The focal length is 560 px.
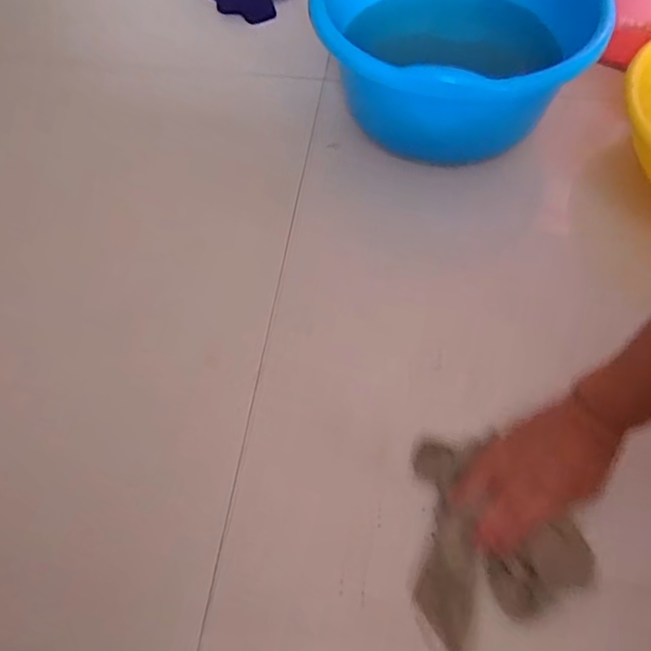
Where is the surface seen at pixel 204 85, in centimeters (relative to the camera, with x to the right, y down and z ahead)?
(-18.4, -36.6, 85.4)

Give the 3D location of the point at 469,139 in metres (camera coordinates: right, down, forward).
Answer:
(0.174, -0.225, 0.666)

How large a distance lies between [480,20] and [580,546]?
72.0 centimetres

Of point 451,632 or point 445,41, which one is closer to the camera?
point 451,632

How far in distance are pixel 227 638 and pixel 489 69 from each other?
2.695 feet

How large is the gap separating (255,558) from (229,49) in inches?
29.42

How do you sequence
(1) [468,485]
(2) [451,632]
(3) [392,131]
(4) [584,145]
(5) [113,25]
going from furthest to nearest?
1. (5) [113,25]
2. (4) [584,145]
3. (3) [392,131]
4. (1) [468,485]
5. (2) [451,632]

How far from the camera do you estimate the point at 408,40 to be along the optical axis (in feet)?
2.760

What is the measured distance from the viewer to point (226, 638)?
1.574 ft

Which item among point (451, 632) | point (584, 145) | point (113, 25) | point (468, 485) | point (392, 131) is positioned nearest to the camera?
point (451, 632)

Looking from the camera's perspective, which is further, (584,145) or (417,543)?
(584,145)

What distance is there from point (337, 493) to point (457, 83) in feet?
1.407

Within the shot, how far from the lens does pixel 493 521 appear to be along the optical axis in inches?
18.74

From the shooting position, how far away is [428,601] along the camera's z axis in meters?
0.454

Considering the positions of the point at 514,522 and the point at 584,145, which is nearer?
the point at 514,522

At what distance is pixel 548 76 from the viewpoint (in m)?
0.578

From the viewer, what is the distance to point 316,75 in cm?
83.1

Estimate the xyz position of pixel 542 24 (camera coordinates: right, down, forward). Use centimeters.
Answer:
(30.9, -42.9, 78.0)

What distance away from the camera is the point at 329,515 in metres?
0.520

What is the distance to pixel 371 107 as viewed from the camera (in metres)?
0.655

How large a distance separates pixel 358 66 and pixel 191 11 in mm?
460

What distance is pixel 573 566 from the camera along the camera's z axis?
0.470 metres

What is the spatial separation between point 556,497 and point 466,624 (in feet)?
0.416
